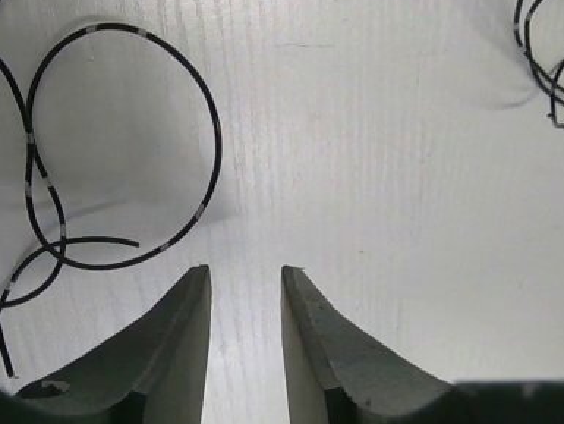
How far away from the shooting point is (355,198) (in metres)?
0.183

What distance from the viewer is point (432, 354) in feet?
0.750

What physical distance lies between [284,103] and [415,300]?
9.4cm

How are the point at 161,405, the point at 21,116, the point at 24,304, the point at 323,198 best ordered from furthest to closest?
the point at 323,198, the point at 24,304, the point at 21,116, the point at 161,405

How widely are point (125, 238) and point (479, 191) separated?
121 mm

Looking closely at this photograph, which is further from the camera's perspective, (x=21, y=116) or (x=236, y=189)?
(x=236, y=189)

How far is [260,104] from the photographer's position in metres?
0.158

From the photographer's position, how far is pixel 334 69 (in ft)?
0.533

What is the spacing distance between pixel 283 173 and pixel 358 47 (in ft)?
0.135

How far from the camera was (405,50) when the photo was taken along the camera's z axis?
0.168 meters

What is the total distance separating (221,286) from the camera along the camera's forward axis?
0.178m

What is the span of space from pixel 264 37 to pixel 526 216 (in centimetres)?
12.4

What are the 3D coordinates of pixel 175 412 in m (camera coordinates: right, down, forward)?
(-0.017, 0.031, 0.088)

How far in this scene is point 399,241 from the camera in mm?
197

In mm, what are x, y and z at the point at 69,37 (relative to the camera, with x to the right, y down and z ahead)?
(-50, -41, 133)

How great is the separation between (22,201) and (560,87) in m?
0.172

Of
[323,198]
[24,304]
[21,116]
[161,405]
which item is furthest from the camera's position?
[323,198]

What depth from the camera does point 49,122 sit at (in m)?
0.139

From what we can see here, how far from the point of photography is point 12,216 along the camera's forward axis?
0.475ft

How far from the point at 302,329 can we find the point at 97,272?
8.2cm

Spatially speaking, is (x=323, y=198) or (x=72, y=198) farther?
(x=323, y=198)

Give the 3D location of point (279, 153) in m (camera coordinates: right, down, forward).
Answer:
(-0.001, -0.017, 0.167)

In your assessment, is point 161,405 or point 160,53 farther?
point 160,53
